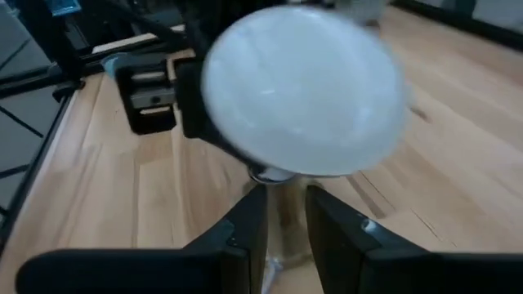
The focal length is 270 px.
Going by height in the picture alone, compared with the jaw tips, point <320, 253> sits lower.
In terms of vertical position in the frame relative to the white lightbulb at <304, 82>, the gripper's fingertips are further down.
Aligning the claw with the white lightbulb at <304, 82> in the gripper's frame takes 0.6 cm right and 4.3 cm up.
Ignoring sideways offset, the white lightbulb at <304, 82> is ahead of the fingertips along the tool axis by 1.7 cm.
